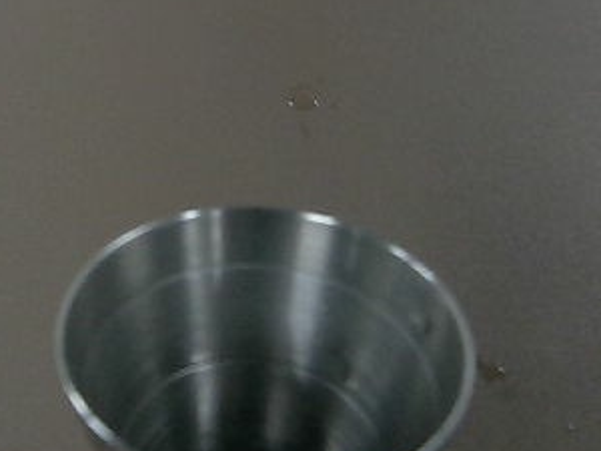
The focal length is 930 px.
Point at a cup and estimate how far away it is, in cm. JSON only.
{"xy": [263, 365], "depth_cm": 21.6}
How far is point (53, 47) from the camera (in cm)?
35.6
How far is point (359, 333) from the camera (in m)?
0.207
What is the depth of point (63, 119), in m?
0.326
